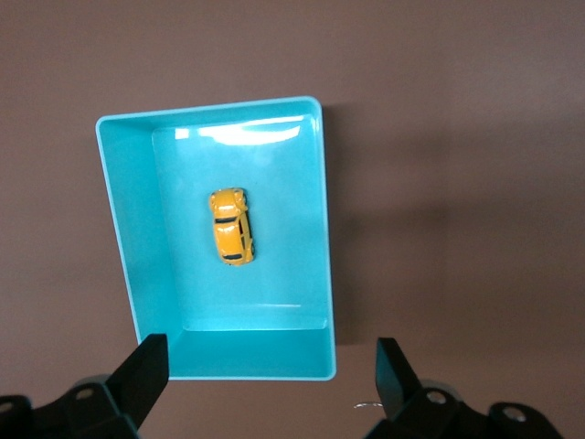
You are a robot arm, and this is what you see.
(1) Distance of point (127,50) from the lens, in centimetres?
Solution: 45.1 centimetres
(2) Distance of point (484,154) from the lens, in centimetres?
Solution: 43.8 centimetres
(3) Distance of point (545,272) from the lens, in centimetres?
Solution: 46.4 centimetres
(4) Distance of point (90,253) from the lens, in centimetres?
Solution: 52.3 centimetres
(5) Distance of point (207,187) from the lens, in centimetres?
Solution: 48.4 centimetres
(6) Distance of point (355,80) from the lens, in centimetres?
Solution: 43.3 centimetres
